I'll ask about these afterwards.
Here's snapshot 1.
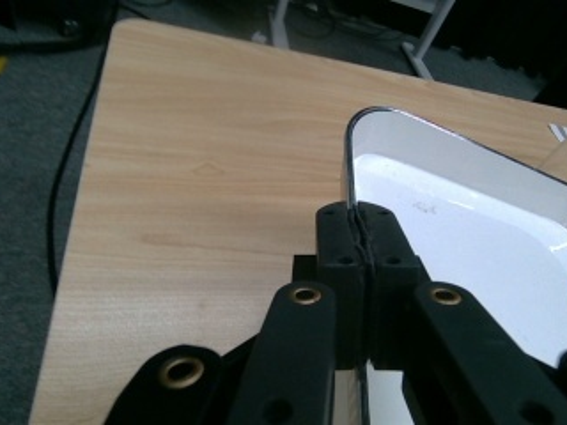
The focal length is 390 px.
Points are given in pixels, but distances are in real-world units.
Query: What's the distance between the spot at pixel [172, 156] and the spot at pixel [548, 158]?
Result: 33.6 centimetres.
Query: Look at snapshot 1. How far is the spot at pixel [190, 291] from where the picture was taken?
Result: 21.7 centimetres.
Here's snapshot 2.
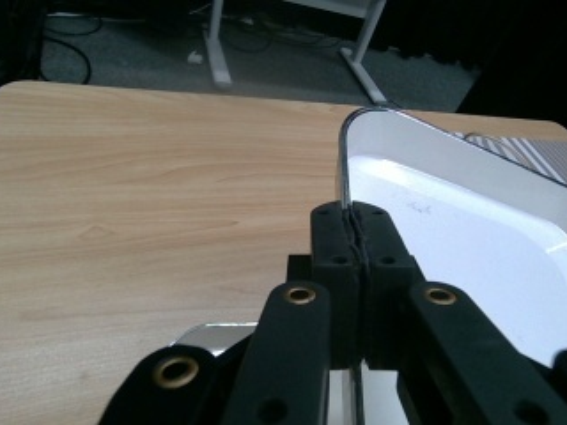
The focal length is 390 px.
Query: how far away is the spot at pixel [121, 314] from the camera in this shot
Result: 25.0 centimetres.
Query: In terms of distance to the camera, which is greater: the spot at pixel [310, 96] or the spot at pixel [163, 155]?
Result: The spot at pixel [310, 96].
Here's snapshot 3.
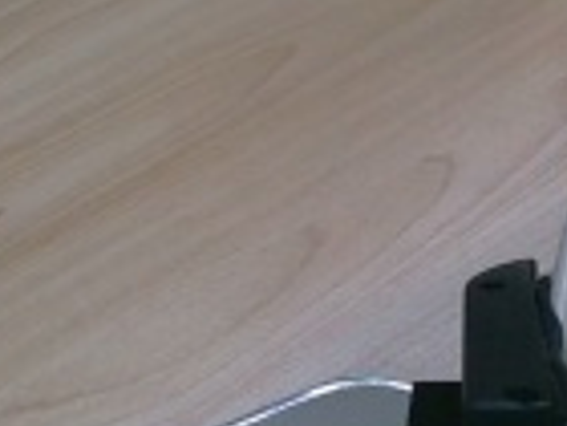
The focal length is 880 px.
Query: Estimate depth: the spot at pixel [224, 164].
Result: 26.6 centimetres.
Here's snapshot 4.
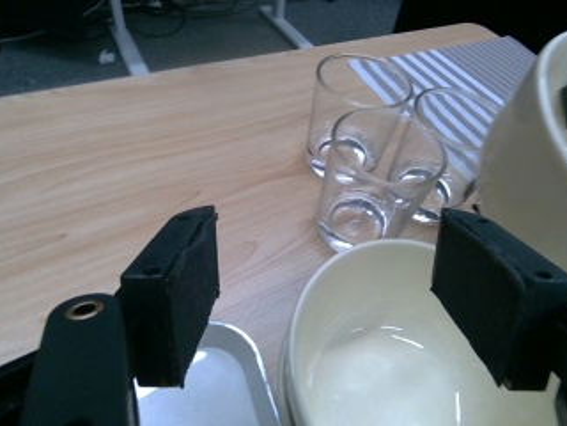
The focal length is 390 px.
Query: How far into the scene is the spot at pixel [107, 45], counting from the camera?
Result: 155.8 centimetres.
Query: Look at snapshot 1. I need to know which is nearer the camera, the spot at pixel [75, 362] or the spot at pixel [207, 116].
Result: The spot at pixel [75, 362].
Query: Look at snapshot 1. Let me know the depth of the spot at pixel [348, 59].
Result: 174.5 centimetres.
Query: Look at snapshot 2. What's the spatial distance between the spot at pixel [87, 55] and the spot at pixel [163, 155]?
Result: 136.4 centimetres.
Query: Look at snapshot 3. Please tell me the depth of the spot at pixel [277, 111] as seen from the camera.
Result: 27.1 centimetres.
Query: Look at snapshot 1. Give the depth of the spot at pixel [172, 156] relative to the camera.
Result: 27.2 centimetres.
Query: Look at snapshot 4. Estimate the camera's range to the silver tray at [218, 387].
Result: 20.9 centimetres.
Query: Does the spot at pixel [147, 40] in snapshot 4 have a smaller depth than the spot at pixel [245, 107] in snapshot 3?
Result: No.
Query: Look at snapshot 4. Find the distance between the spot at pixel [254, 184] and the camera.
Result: 31.9 centimetres.
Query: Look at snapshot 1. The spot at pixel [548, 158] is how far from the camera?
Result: 34.5 centimetres.
